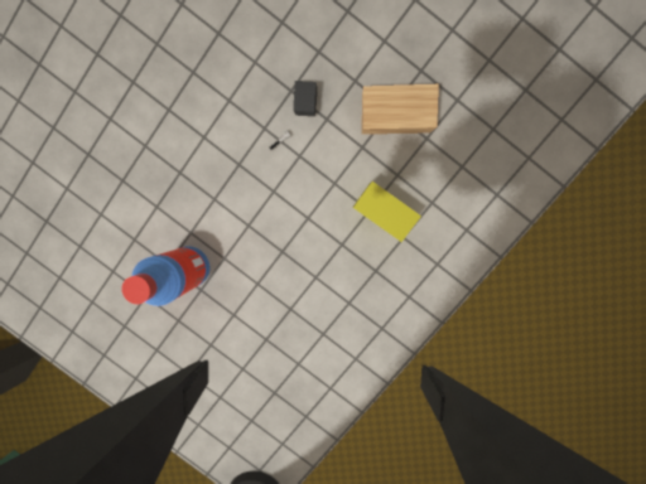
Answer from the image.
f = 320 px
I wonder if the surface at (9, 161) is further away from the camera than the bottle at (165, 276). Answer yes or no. Yes
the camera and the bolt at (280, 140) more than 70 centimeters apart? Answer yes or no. No
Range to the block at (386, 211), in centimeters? Looks like 38.0 centimeters.
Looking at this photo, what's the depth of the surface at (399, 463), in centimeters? About 134.7 centimeters from the camera.
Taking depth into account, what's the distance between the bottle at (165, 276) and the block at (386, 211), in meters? Estimated: 0.263 meters.
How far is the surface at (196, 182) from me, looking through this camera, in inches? I'd estimate 16.9 inches.
